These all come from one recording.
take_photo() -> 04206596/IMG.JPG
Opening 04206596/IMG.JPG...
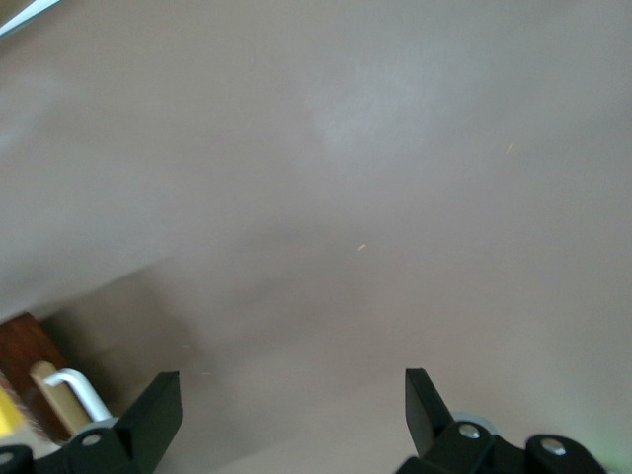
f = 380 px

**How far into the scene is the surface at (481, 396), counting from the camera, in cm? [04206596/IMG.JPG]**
The camera is 59.9 centimetres from the surface at (481, 396).

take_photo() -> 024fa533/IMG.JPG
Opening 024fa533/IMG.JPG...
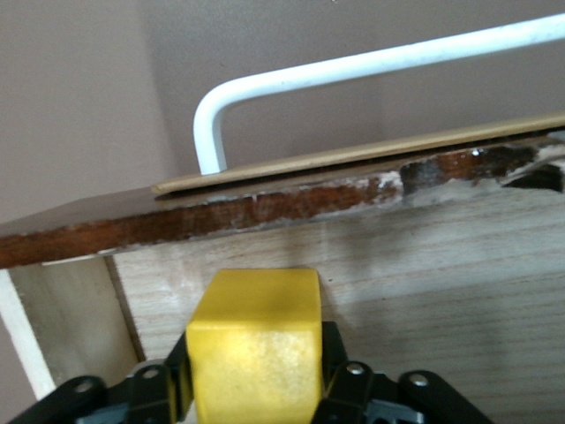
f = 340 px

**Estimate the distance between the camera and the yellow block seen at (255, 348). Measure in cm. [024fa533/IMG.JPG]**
Roughly 12.3 centimetres from the viewpoint.

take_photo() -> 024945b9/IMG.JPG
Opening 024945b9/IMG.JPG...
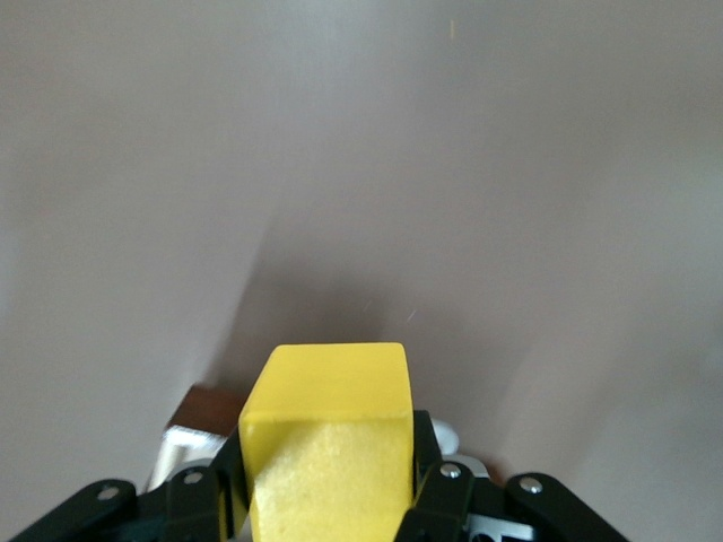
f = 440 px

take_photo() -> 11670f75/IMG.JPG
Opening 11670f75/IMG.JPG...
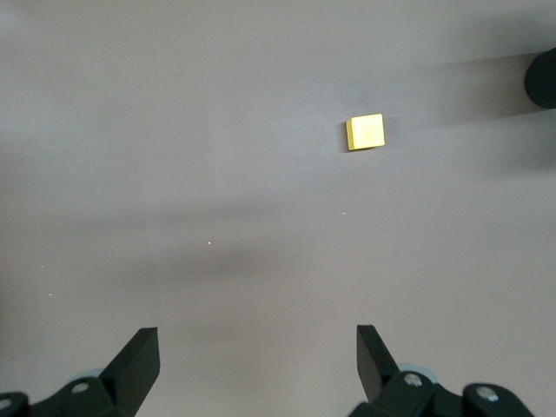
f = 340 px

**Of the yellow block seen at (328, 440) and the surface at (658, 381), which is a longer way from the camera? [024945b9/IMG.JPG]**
The surface at (658, 381) is the farther one.

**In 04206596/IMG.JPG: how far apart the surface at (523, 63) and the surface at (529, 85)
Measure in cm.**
Estimated: 3.0 centimetres.

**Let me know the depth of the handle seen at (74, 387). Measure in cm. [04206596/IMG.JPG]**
44.4 centimetres from the camera.

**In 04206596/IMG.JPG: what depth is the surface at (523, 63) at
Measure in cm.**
Around 50.8 centimetres.

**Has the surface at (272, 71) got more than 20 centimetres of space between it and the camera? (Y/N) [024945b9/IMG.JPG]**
Y

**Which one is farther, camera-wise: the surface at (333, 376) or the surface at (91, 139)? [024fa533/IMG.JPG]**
I'd go with the surface at (91, 139).

